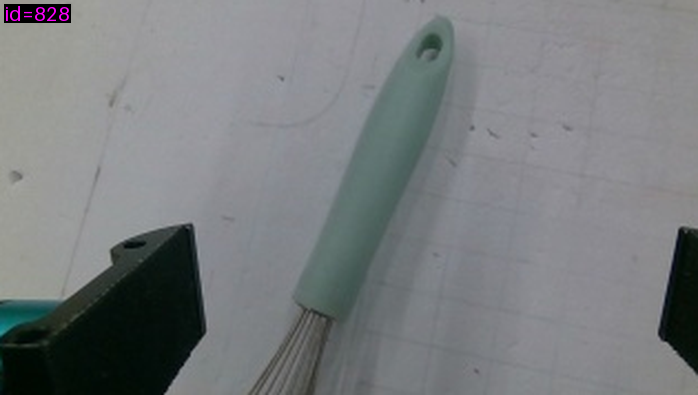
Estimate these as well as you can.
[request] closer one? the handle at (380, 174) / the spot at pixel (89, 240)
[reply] handle at (380, 174)
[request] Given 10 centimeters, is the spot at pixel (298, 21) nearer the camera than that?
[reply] no
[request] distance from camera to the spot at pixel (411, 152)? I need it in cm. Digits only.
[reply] 18.3
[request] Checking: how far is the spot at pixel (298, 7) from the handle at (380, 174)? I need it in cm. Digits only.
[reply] 9.5
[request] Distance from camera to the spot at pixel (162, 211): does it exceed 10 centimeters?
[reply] yes
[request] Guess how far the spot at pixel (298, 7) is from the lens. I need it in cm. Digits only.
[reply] 22.3
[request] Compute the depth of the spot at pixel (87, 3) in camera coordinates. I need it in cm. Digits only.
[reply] 24.0
